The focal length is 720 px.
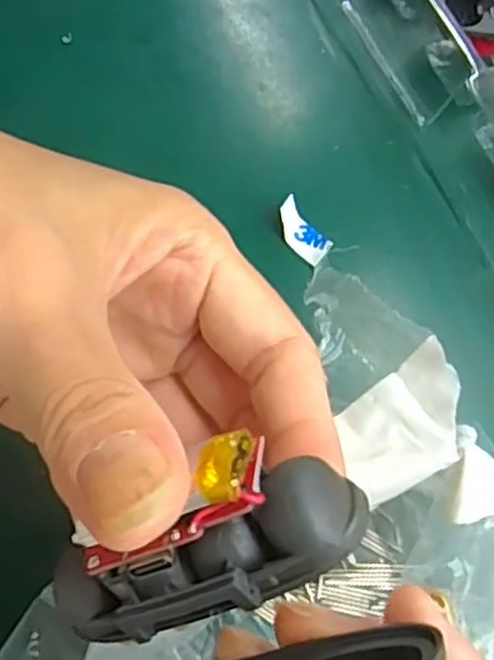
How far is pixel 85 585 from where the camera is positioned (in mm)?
146

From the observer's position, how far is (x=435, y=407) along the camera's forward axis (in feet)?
0.61

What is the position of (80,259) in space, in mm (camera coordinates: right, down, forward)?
(-33, -14, 143)

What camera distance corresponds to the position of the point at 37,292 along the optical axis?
132mm

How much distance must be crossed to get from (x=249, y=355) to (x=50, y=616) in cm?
9.7

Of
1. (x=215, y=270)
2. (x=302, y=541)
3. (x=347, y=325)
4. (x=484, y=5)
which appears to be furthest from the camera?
(x=484, y=5)

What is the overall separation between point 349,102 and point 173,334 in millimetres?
136

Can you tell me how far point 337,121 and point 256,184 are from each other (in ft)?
0.13

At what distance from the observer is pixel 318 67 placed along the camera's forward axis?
266mm

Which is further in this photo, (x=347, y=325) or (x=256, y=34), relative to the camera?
(x=256, y=34)

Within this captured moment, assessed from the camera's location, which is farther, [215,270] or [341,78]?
[341,78]

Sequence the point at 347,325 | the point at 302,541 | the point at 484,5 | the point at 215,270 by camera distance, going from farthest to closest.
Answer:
the point at 484,5 → the point at 347,325 → the point at 215,270 → the point at 302,541

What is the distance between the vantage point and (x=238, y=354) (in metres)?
0.16

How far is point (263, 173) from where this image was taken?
0.27 metres

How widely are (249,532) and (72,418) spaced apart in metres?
0.04

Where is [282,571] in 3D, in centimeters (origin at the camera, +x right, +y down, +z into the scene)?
(0.6, 4.1, 12.6)

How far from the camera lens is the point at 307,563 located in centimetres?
12.5

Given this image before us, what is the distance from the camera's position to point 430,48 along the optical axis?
0.27 meters

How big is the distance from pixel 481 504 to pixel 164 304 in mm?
98

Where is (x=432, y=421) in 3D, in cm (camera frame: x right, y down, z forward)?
(4.8, 2.3, 18.4)

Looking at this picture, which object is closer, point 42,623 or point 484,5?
point 42,623

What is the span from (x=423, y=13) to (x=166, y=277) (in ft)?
0.58

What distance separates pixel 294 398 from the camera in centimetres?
15.6
